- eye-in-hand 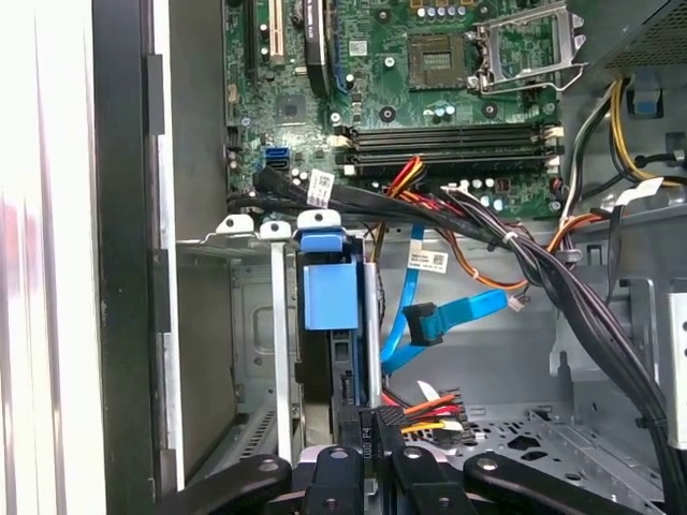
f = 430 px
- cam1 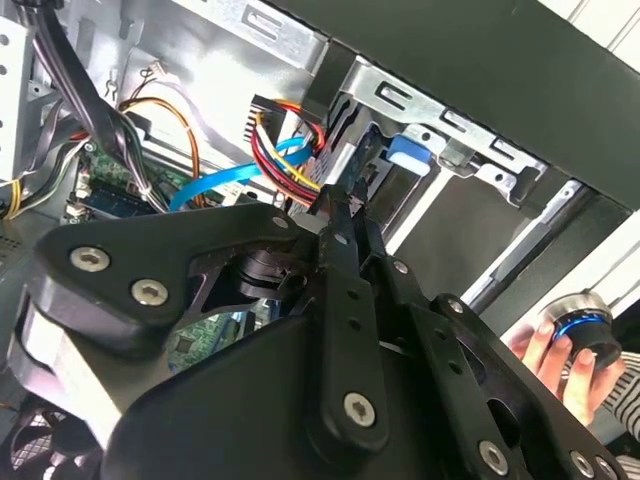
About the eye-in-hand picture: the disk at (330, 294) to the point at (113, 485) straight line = 106 millimeters
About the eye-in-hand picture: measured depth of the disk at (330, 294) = 171 millimeters
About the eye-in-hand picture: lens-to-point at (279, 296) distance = 174 millimeters
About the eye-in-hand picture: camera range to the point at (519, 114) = 310 millimeters
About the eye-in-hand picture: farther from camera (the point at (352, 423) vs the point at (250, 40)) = The point at (250, 40)
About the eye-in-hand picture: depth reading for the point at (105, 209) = 157 millimeters
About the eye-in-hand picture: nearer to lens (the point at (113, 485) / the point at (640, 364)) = The point at (113, 485)
